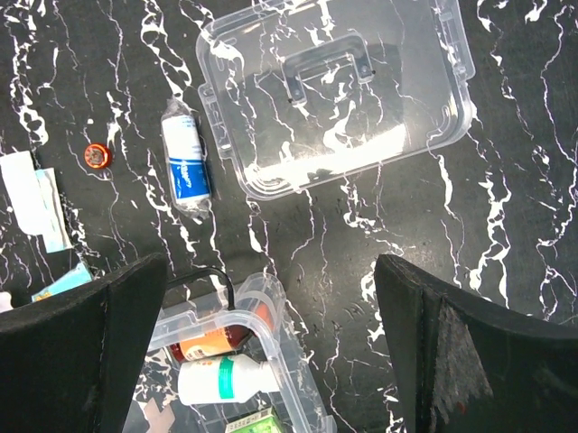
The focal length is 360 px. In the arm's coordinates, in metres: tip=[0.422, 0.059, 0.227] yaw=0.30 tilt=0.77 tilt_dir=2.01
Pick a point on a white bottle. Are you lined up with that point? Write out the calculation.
White bottle: at (221, 379)
Going straight down, the gripper lands at: (303, 212)
Gap right in the picture ≈ -0.075 m
Gap up in the picture ≈ -0.160 m
Picture right, in the arm's axes = (cos(yaw), sin(yaw)) = (cos(0.30), sin(0.30)) = (0.955, 0.296)
Picture up, in the arm's axes = (-sin(yaw), cos(yaw)) = (-0.296, 0.955)
Move = gap right × picture right + gap up × picture up = -0.075 × (0.955, 0.296) + (-0.160) × (-0.296, 0.955) = (-0.024, -0.175) m
New position = tip + move = (0.422, 0.059) + (-0.024, -0.175) = (0.398, -0.116) m
Length of the move = √((-0.024)² + (-0.175)²) = 0.177 m
Lined up (within 0.02 m)? 0.177 ≥ 0.02, so no
